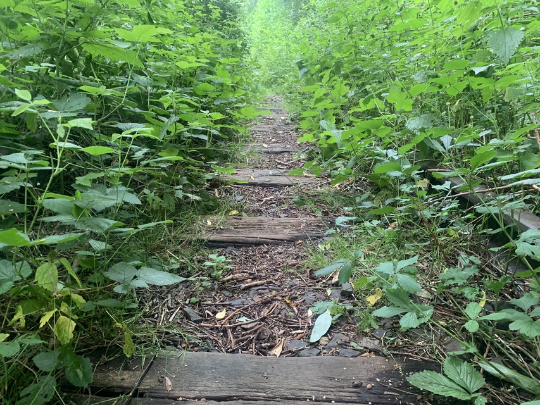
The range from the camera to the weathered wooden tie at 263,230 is 9 feet.
